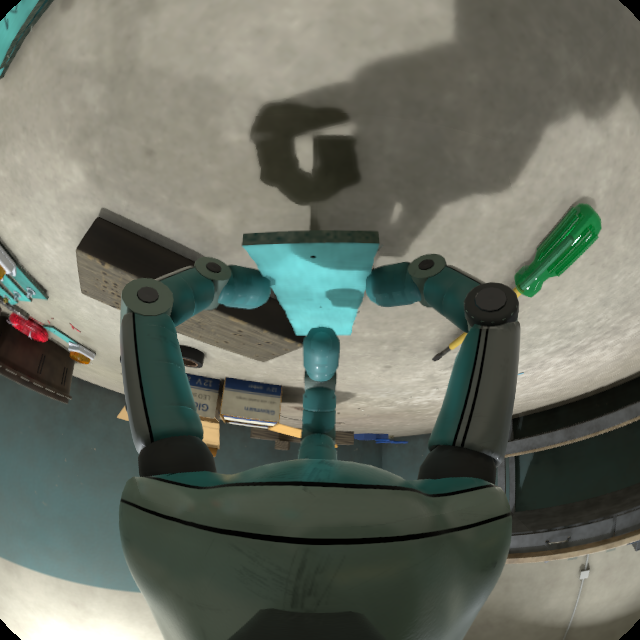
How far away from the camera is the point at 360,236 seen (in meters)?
0.086

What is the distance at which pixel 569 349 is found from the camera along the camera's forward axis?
1.072ft

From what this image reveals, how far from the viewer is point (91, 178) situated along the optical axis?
0.108 metres

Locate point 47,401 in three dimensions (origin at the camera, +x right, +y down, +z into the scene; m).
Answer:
(-1.322, 0.396, 0.742)

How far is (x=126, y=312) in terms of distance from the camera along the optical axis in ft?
0.206

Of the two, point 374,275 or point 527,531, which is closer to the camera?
point 374,275

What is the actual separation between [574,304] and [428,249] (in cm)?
22.8

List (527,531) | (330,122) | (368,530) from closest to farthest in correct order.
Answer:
(368,530)
(330,122)
(527,531)

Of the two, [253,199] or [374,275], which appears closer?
[374,275]

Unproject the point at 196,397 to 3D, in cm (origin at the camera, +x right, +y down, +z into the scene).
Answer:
(-25.1, 15.7, 48.0)

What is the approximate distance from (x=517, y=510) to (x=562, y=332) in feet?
6.325

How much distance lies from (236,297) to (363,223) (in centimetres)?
9.3

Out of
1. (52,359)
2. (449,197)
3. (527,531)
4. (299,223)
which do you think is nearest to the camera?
(449,197)

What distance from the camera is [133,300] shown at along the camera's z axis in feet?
0.211

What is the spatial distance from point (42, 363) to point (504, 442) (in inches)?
31.26

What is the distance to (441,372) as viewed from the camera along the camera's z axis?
416 millimetres

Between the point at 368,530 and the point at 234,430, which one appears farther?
the point at 234,430

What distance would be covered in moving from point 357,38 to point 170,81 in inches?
3.28

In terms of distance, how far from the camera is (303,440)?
124 millimetres

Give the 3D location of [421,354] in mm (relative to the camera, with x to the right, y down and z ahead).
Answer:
(139, 47, 342)

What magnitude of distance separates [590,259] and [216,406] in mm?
615

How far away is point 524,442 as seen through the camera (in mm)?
1013

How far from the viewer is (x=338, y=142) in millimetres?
107
